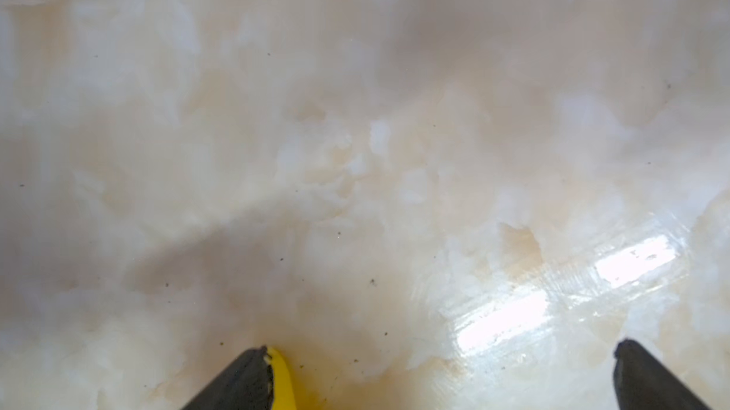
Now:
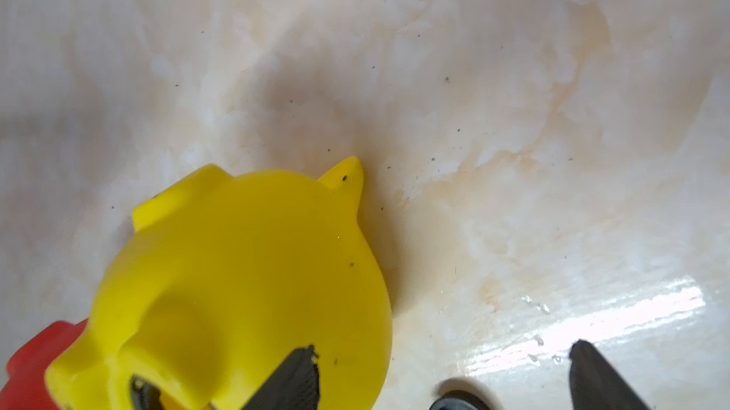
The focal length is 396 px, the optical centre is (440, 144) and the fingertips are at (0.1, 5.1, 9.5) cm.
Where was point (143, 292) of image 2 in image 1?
out of view
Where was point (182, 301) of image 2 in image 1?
out of view
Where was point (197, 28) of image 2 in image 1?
[13, 180]
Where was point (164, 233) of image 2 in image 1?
out of view
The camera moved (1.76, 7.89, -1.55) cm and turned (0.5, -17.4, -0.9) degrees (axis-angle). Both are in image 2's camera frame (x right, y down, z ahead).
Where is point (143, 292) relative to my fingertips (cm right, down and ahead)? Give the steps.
Match in image 1: out of view, so can't triangulate
Depth ≈ 12.4 cm
Right of the camera ≈ -9.3 cm
Down from the camera ≈ 4.4 cm
Offset = (right, down, depth) - fingertips = (-9.3, 4.4, 12.4) - (0.1, 5.1, 9.5) = (-9.4, -0.7, 2.9) cm
Between the fingers? no
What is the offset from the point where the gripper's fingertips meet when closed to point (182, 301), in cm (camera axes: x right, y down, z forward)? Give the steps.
Match in image 1: out of view, so can't triangulate
Depth ≈ 11.9 cm
Right of the camera ≈ -7.8 cm
Down from the camera ≈ 4.4 cm
Offset = (right, down, depth) - fingertips = (-7.8, 4.4, 11.9) - (0.1, 5.1, 9.5) = (-7.9, -0.7, 2.4) cm
Between the fingers? no
